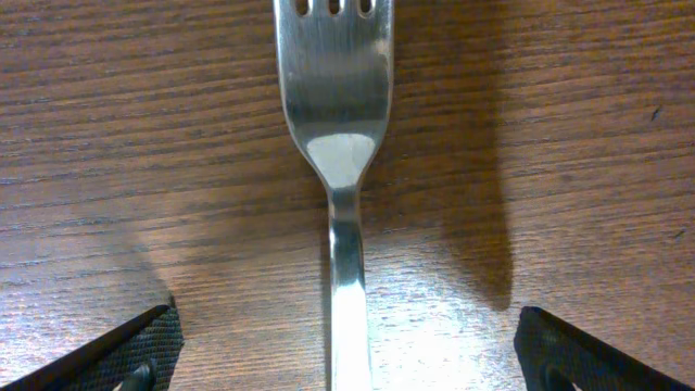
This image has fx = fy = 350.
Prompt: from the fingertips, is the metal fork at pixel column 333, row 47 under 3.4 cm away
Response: No

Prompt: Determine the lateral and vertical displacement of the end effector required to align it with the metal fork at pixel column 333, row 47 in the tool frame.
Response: Left: 0.2 cm, up: 6.8 cm

